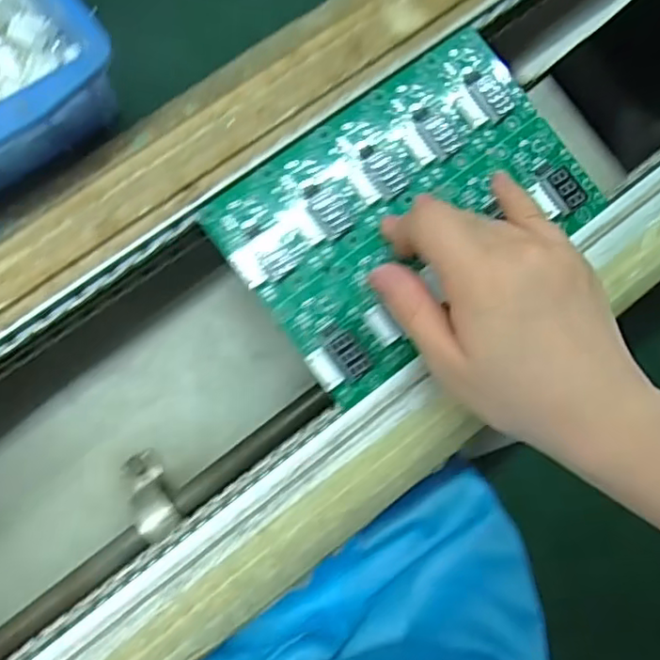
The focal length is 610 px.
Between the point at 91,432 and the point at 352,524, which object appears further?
the point at 91,432

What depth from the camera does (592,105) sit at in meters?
0.871

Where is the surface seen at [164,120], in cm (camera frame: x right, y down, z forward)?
(-8.1, -10.3, 29.7)

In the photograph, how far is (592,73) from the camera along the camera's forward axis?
857 millimetres

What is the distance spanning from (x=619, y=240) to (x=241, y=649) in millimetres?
346

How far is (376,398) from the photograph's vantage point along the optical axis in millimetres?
303

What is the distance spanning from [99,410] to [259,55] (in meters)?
0.240

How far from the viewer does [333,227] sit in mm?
312

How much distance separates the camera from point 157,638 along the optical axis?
0.892 feet

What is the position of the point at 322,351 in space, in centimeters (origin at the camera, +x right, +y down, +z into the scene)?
(-0.4, 1.1, 30.2)

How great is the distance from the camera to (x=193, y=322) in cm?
40.7

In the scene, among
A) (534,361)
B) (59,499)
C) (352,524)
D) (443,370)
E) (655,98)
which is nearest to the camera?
(534,361)

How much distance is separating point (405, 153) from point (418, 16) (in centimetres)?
7.3

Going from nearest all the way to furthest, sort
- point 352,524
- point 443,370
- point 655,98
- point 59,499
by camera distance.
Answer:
1. point 443,370
2. point 352,524
3. point 59,499
4. point 655,98

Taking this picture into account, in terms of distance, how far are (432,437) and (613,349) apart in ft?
0.308

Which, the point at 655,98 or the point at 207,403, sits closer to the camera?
the point at 207,403

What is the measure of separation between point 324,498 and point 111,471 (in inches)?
6.72

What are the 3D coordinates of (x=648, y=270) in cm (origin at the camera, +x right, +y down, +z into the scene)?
(16.7, -3.1, 31.8)

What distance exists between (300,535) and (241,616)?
45 millimetres

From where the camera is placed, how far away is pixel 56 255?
288 millimetres

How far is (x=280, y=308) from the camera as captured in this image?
306 mm

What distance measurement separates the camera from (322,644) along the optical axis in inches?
15.45
